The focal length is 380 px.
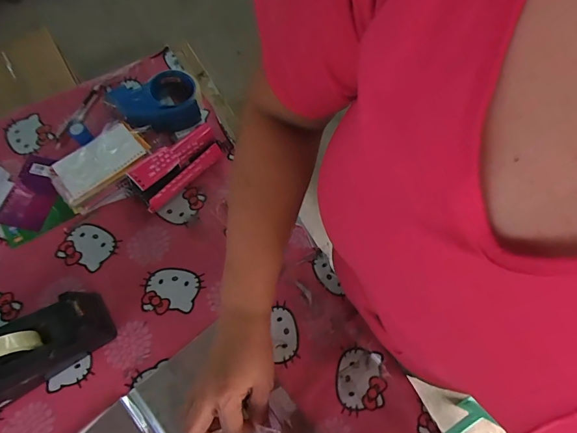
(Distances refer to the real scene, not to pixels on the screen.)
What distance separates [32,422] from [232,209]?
436mm

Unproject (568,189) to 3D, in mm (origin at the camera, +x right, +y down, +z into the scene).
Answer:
(124, -12, 168)

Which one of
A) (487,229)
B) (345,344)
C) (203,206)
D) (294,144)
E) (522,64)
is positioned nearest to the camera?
(522,64)

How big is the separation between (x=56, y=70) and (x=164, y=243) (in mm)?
855

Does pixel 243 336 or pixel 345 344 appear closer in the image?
pixel 243 336

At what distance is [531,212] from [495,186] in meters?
0.020

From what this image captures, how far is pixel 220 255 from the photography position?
606 mm

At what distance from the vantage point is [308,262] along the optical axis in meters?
0.608

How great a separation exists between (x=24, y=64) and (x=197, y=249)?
3.000ft

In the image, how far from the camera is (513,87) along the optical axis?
0.541 ft

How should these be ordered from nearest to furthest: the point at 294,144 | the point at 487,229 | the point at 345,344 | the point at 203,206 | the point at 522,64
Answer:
the point at 522,64 → the point at 487,229 → the point at 294,144 → the point at 345,344 → the point at 203,206

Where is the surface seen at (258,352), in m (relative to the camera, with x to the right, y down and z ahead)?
(-0.031, 0.137, 0.383)

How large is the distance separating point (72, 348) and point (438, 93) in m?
0.527

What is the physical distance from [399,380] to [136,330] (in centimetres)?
39.1

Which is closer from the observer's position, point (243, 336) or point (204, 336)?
point (243, 336)

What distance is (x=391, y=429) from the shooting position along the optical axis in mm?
523

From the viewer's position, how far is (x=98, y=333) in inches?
20.06

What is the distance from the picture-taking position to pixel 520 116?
0.550 ft

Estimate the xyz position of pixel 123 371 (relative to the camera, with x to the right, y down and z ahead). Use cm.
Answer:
(-23.7, 22.2, 54.2)

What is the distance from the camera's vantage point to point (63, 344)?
48.4 cm

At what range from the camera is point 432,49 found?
17.6 cm

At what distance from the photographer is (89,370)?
54.3 centimetres

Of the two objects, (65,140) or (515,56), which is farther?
(65,140)
